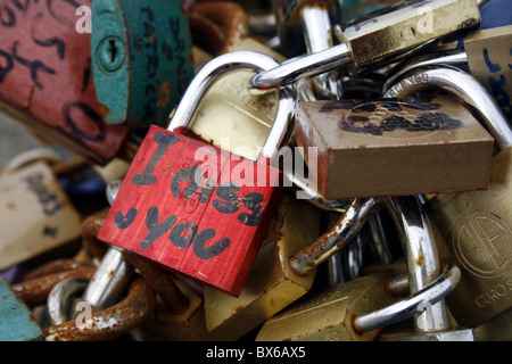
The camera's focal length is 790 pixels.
The overall length of the lock body near (393, 147) works out to 5.1cm.
Going straight from the brass padlock near (372, 292) to the lock body near (393, 147) covers 5.8cm.
The width of the curved metal loop near (220, 71) is 3.4cm.
A gripper closing on the padlock near (196, 201) needs an opening of about 4.4cm.
